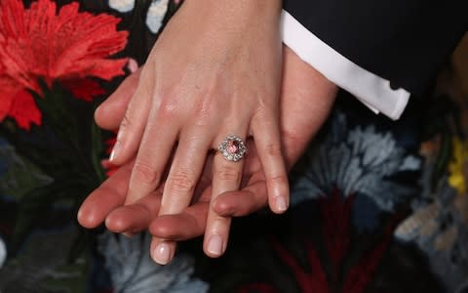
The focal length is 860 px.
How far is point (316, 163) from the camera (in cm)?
53.2
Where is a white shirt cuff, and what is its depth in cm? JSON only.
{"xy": [343, 70], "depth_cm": 51.0}
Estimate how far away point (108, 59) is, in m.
0.511
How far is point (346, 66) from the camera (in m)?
0.508
